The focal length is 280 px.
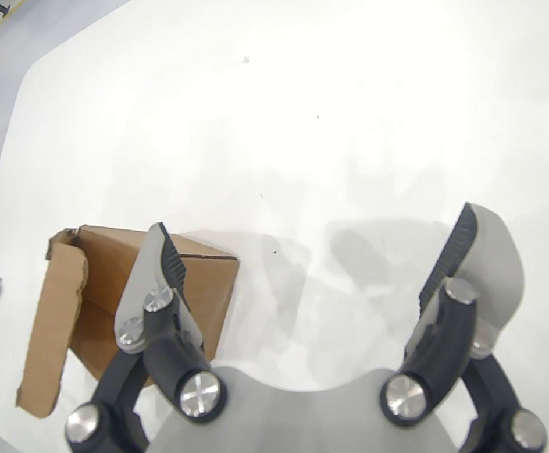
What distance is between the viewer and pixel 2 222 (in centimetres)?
45.4

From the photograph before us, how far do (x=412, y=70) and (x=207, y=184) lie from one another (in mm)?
187

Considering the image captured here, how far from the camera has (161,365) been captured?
0.227 ft

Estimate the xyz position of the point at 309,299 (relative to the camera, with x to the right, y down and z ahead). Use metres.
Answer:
(0.027, 0.051, 0.195)

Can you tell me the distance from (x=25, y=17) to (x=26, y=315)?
3914 mm

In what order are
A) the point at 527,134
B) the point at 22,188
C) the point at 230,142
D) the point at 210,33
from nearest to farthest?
the point at 527,134, the point at 230,142, the point at 210,33, the point at 22,188

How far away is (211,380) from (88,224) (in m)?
0.340

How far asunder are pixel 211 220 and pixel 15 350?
344 millimetres

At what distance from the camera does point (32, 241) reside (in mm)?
392

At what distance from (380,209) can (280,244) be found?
0.248ft

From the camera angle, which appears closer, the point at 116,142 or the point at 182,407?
the point at 182,407

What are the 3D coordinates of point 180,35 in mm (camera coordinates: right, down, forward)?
(-108, -221, 318)

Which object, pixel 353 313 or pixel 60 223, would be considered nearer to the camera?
pixel 353 313

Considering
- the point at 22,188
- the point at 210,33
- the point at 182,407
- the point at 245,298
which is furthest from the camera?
the point at 22,188

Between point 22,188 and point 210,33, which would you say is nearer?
point 210,33

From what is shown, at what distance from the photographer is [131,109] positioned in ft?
1.103

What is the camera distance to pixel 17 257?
406 millimetres

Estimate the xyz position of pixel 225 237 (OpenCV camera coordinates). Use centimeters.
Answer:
(-3.7, 1.0, 23.7)

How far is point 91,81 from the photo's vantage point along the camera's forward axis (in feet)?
1.298

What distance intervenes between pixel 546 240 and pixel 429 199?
63 millimetres

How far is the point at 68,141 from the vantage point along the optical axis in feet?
1.292

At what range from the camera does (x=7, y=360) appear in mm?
375

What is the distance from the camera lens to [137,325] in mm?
81
